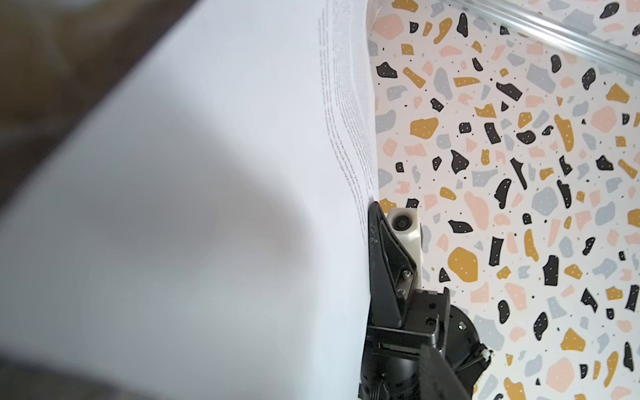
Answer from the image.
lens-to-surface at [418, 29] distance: 617 millimeters
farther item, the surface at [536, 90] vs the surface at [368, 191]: The surface at [536, 90]
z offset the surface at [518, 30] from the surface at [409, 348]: 396 millimeters
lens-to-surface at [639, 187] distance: 602 millimeters
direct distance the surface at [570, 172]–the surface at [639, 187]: 167 millimeters
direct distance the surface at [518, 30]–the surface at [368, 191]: 645 millimeters
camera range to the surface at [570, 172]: 600 millimeters
